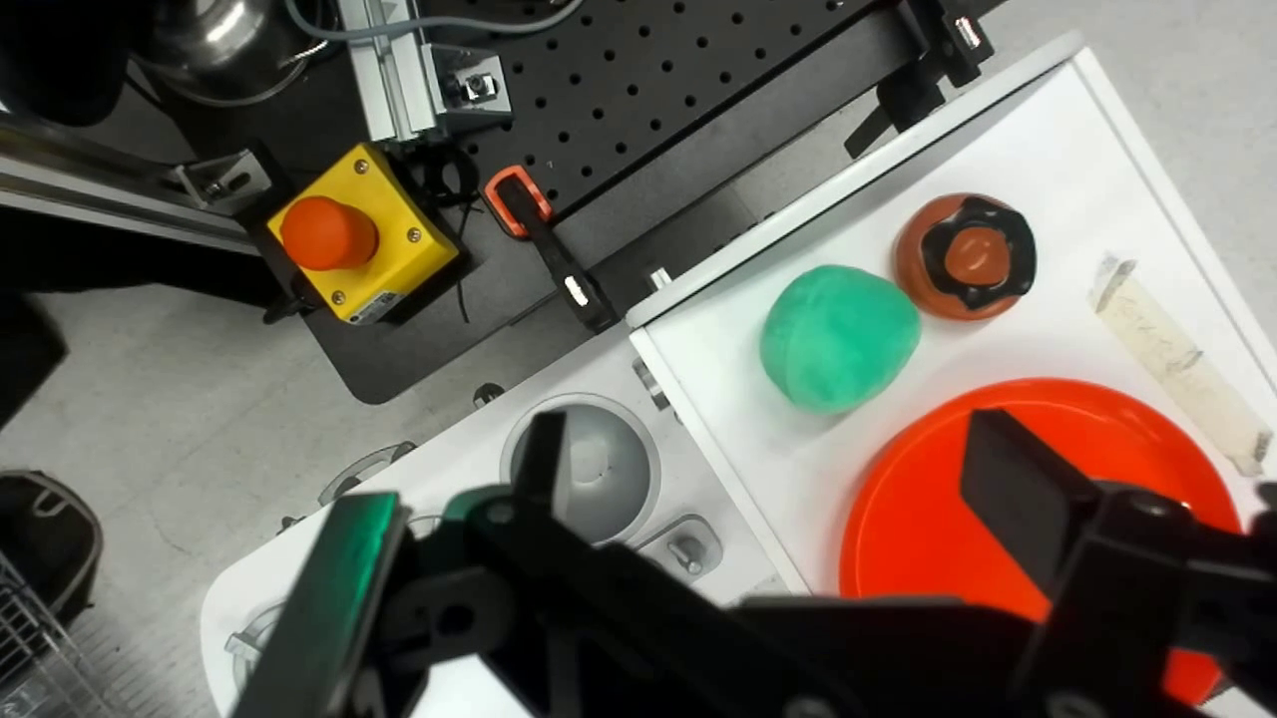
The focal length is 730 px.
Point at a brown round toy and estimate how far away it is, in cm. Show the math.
Position in the image: (966, 257)
Edges: (895, 257), (1036, 257)
Size in the image = 1036 - 895 = 141 px
Physical size ≈ 6.1 cm
Depth = focal length · physical size / size in the image = 730 · 6.1 / 141 = 31.6 cm
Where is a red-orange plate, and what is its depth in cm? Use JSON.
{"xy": [918, 518], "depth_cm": 35.4}
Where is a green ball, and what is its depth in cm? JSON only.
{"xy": [840, 340], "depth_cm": 29.8}
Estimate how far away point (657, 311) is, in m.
0.341
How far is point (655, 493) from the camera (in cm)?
75.0
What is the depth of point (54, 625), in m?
1.138
